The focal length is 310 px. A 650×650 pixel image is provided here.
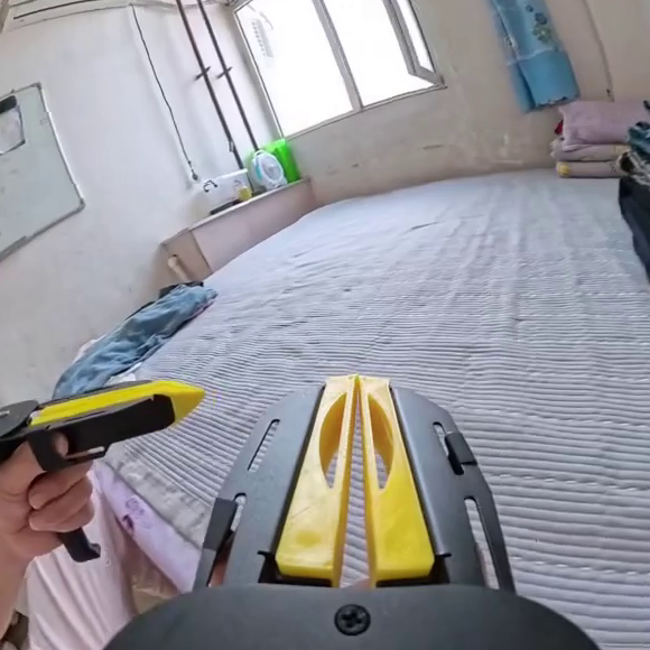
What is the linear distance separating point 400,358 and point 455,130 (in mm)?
2043

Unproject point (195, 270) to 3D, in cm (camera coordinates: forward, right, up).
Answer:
(182.3, -77.4, 33.9)

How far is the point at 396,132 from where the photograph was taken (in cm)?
199.7

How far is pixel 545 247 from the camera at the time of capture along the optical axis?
602 mm

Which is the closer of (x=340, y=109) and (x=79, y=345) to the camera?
(x=79, y=345)

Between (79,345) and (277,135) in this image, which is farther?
(277,135)

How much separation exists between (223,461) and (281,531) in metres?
0.33

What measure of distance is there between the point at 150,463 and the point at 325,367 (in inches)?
11.68

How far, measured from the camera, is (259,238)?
6.665 feet

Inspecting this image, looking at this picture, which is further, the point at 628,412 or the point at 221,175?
the point at 221,175

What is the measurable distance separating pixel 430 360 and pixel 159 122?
92.71 inches

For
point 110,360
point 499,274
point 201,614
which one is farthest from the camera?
point 110,360

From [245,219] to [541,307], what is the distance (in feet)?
6.17

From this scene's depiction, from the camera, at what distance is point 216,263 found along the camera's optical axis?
1800 mm

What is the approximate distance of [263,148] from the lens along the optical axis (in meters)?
2.34

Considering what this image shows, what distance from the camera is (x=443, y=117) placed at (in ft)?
5.84

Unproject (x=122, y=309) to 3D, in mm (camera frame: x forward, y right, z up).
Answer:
(1637, -1166, 123)

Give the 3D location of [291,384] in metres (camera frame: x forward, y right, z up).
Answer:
(0.464, -0.050, -0.088)

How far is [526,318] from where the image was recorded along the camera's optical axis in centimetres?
41.1

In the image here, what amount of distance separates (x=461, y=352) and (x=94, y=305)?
1.85 meters

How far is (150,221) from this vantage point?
177.9 cm

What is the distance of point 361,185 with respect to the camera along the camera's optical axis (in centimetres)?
230.0

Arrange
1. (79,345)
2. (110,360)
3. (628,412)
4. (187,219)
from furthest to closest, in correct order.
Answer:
(187,219)
(79,345)
(110,360)
(628,412)
